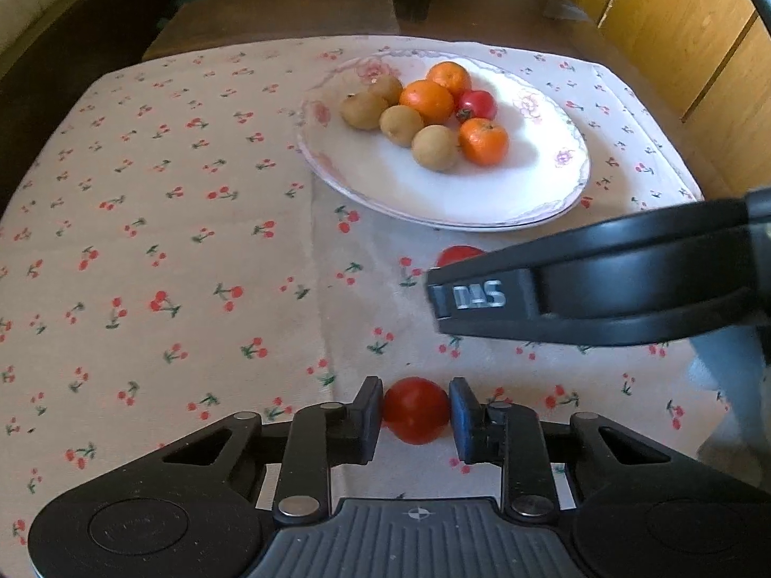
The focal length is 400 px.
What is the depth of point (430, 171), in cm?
23.7
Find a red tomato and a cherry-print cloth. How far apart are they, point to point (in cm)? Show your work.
Red tomato: pixel (414, 413), depth ≈ 14.0 cm
Cherry-print cloth: pixel (182, 279), depth ≈ 18.2 cm
Difference across the image ≈ 13.3 cm
Depth difference = 18.2 − 14.0 = 4.2 cm
Straight-line distance = √(difference across the image² + depth difference²) = √(13.3² + 4.2²) = 13.9 cm
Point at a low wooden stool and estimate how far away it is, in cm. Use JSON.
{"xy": [285, 14], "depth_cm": 34.0}
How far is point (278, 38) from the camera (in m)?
0.313
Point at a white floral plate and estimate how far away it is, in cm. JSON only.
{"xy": [541, 178], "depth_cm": 24.0}
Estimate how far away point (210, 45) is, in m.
0.300
